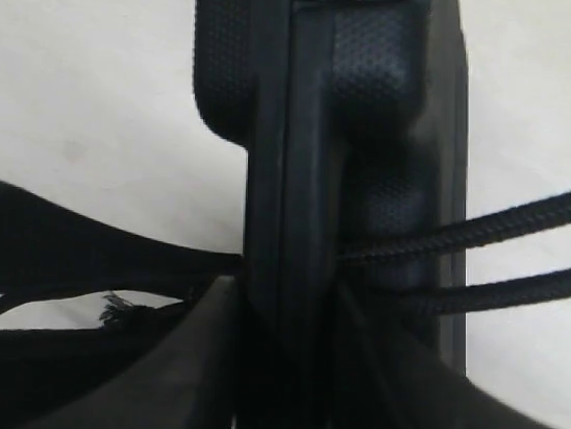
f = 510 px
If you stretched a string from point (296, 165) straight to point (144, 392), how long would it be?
About 54 millimetres.
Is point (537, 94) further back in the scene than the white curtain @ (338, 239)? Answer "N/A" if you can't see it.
N/A
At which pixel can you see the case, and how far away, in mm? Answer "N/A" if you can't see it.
(342, 123), 108 millimetres
